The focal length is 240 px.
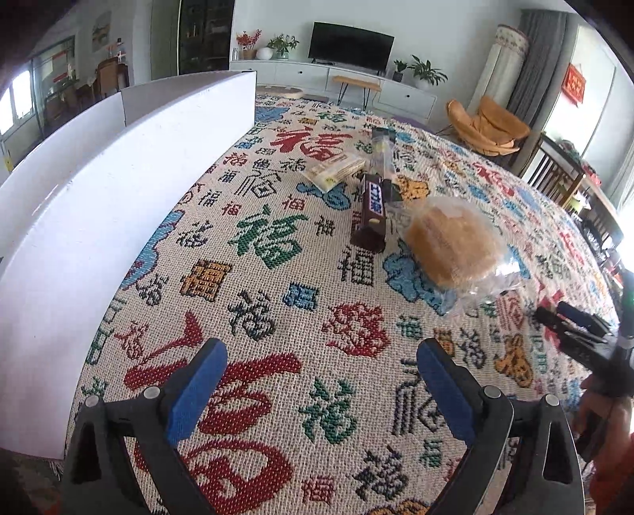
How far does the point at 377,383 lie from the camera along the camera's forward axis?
147 mm

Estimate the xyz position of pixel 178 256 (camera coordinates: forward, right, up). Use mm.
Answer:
(179, -119, 13)

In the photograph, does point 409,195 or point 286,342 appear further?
point 409,195

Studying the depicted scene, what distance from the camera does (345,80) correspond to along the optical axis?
1.86m

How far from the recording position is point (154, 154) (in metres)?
0.15

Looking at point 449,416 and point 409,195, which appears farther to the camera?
point 409,195

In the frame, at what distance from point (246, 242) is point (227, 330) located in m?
0.08

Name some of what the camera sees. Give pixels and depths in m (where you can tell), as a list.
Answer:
- orange chair [485,122]: 1.546 m
- pale flat packet [332,168]: 0.258 m
- television [351,41]
- white box [99,222]
- dark brown chocolate bar [371,212]: 0.216 m
- bun [454,241]: 0.171 m

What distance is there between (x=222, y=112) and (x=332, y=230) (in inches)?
7.95

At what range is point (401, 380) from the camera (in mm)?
149

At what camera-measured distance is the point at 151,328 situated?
0.14 metres

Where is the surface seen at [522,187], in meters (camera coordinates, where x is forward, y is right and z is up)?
(0.451, 0.534, 0.225)

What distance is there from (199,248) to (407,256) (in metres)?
0.18

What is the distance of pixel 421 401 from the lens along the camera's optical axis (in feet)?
0.46

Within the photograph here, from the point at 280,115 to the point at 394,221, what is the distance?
32.4 cm

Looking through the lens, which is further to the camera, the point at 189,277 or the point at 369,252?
the point at 369,252

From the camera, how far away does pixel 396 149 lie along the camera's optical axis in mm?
370

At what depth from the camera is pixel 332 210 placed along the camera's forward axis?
0.24m
